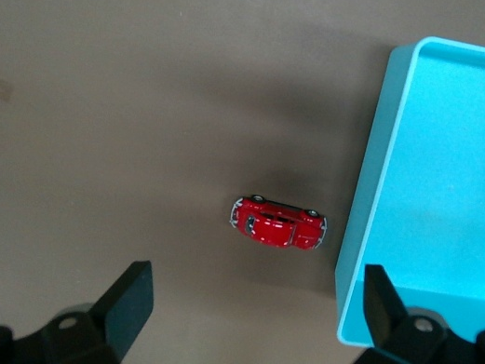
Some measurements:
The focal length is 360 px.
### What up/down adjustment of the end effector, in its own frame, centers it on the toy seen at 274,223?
down: 6.2 cm

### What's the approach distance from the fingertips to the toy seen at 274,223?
24.3 cm

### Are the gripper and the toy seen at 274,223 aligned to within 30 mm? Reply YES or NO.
NO

